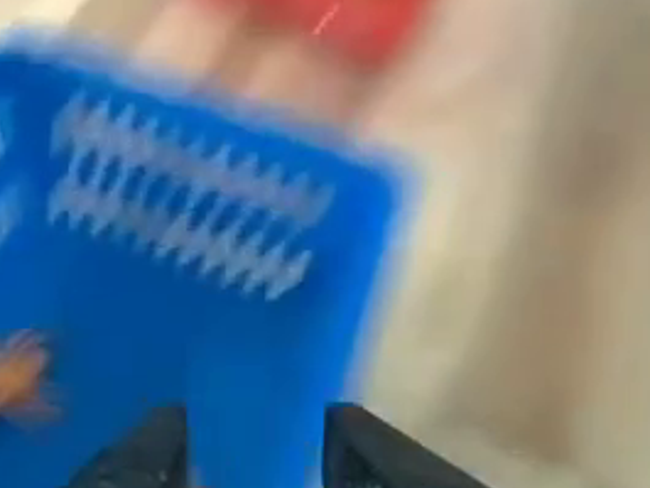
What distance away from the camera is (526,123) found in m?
0.318

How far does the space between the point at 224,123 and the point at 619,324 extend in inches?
5.69

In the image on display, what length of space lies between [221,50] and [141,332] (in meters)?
0.134

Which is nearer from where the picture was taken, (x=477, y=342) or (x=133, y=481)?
(x=133, y=481)

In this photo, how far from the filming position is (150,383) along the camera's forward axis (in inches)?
8.33

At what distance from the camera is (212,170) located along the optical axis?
21.1cm

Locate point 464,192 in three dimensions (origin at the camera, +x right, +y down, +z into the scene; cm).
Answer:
(4.6, -1.7, 28.8)

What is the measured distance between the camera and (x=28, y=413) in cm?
19.8

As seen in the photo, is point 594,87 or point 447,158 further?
point 594,87

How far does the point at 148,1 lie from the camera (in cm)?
31.8

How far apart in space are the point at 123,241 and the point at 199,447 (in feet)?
0.223

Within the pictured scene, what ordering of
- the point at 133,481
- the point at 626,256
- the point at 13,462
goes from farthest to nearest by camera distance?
1. the point at 626,256
2. the point at 13,462
3. the point at 133,481

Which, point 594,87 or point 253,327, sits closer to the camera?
point 253,327

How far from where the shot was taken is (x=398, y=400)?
230 mm

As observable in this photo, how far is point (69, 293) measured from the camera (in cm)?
22.1

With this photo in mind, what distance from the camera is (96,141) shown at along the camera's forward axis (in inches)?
8.39

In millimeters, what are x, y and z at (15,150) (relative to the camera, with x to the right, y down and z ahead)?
(-87, -27, 216)

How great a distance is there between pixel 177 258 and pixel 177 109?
0.050 metres

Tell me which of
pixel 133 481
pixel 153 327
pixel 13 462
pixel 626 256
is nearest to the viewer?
pixel 133 481

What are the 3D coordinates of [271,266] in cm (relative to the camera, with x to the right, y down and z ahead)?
(-1.6, 0.6, 22.7)

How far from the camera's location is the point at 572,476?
228 millimetres

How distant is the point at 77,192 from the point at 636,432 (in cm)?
17.6

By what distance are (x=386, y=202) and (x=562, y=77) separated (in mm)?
172
